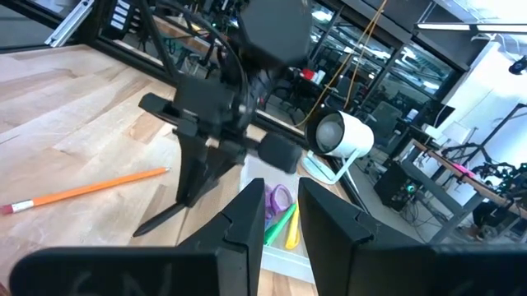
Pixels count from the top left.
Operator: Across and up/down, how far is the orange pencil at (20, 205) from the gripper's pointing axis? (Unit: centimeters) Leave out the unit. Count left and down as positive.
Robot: [22.7, 7.6]
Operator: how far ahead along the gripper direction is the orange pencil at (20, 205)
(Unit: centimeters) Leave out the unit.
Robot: 10.6
